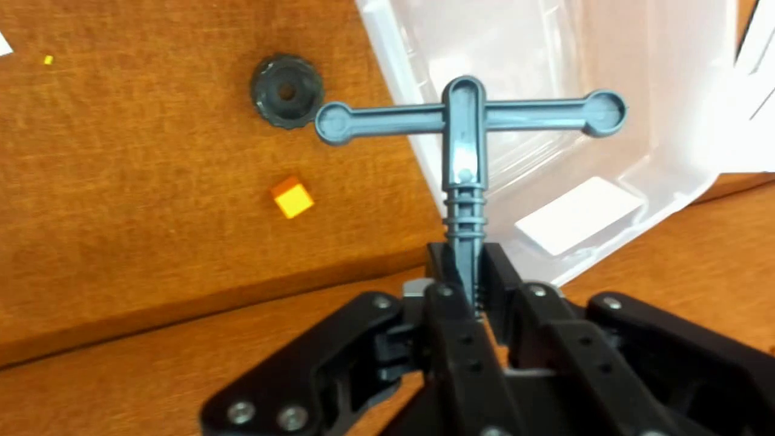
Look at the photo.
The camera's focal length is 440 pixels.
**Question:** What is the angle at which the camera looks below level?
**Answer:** 59°

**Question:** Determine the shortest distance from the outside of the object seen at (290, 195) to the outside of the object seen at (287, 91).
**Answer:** 51 millimetres

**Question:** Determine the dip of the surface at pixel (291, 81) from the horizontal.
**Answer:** 12°

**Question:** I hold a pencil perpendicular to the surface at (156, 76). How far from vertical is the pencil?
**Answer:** 0°

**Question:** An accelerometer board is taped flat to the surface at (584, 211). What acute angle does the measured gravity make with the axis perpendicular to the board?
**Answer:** 70°

